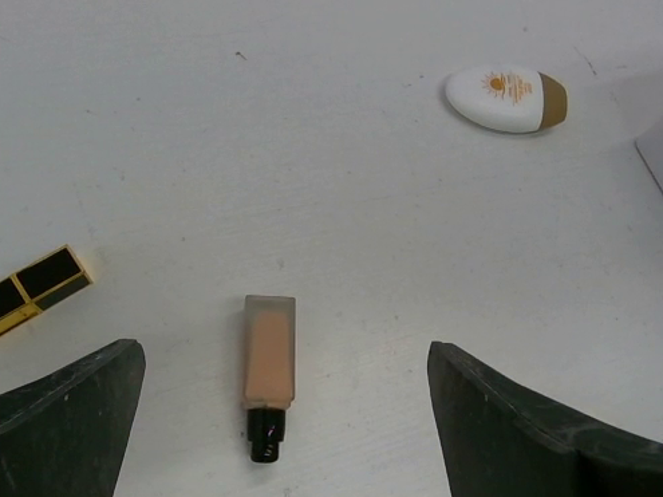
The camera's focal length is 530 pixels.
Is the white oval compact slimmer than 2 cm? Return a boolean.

false

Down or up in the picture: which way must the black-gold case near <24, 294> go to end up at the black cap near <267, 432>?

down

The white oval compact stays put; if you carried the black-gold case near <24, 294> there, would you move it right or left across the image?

right

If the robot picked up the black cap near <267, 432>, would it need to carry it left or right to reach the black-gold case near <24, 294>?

left

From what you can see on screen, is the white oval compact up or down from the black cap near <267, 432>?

up

